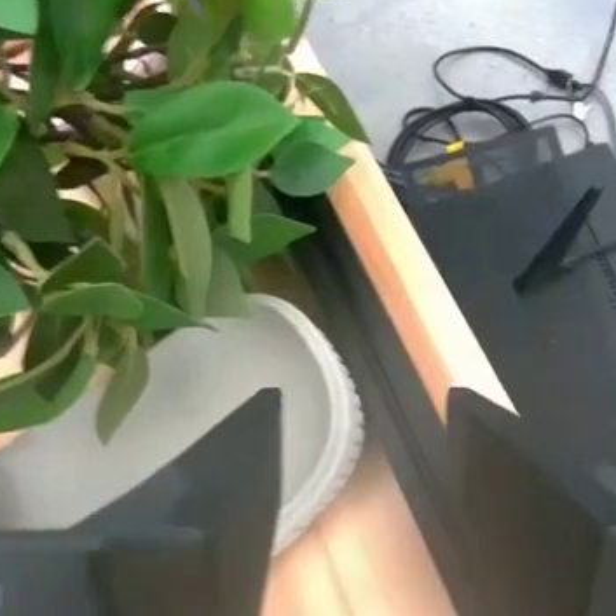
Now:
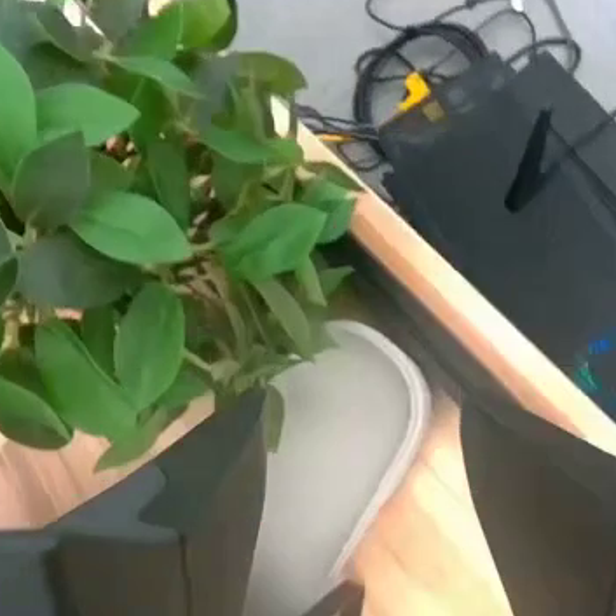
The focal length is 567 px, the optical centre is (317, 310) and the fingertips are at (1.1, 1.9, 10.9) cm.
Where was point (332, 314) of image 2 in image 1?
[262, 285]
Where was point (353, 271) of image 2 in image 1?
[314, 238]
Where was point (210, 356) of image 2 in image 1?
[49, 258]
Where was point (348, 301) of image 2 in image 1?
[296, 284]
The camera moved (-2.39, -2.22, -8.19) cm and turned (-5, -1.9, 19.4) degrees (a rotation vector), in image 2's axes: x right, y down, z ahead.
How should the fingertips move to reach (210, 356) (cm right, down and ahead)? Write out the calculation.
Match in image 1: (49, 258)
Lens distortion: small
With the camera's turn undone = (49, 258) rotated by (5, 1.9, -19.4) degrees = (60, 298)
Disparity in x = 60 − 210 = -150 px
Pixels from centre = 60 − 317 = -257 px
Depth = (focal length × move right − pixels from centre × move ahead) / disparity = (567 × (-2.39) − (-257) × (-8.19)) / (-150) = (-1355.13 − 2104.83) / (-150) = -3459.96 / (-150) = 23.1 cm
Right of the camera = (x − centre x) × depth / focal length = (210 − 317) × 23.1 / 567 = -4.4 cm
Down from the camera = (y − centre y) × depth / focal length = (356 − 310) × 23.1 / 567 = 1.9 cm
From the fingertips = (right, down, depth) − fingertips = (-4.4, 1.9, 23.1) − (1.1, 1.9, 10.9) = (-5.5, 0.0, 12.2) cm
Between the fingers? no
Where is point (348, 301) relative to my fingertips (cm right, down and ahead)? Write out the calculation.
Match in image 1: (296, 284)
Lens distortion: small
With the camera's turn undone = (296, 284) rotated by (5, 1.9, -19.4) degrees = (299, 240)
Disparity in y = 240 − 301 = -61 px
Pixels from centre = 240 − 310 = -70 px
Depth = (focal length × move down − pixels from centre × move ahead) / disparity = (567 × (-2.22) − (-70) × (-8.19)) / (-61) = (-1258.74 − 573.3) / (-61) = -1832.04 / (-61) = 30.0 cm
Right of the camera = (x − centre x) × depth / focal length = (348 − 317) × 30.0 / 567 = 1.6 cm
Down from the camera = (y − centre y) × depth / focal length = (301 − 310) × 30.0 / 567 = -0.5 cm
From the fingertips = (right, down, depth) − fingertips = (1.6, -0.5, 30.0) − (1.1, 1.9, 10.9) = (0.5, -2.4, 19.1) cm
Between the fingers? no
